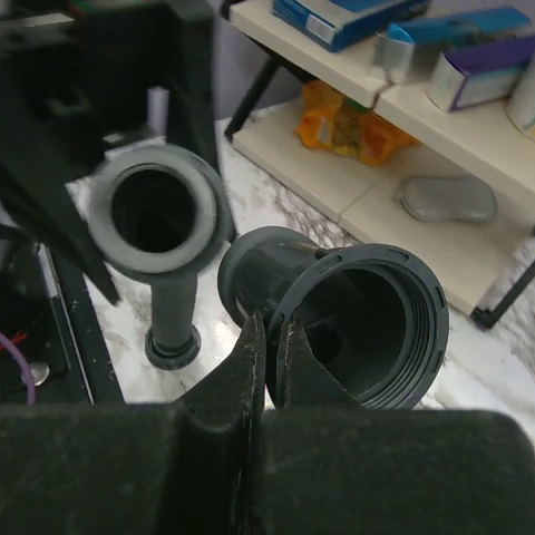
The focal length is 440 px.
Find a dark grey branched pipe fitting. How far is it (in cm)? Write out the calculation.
Position in the image: (157, 211)
Edge pixels: (122, 273), (230, 224)
Apparent span = √((230 - 122)² + (273 - 224)²) = 119 px
True span ≈ 5.7 cm
Distance from the camera = focal length · true span / apparent span = 440 · 5.7 / 119 = 21.1 cm
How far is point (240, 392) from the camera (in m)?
0.085
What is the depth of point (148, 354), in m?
0.533
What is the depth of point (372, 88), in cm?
48.7
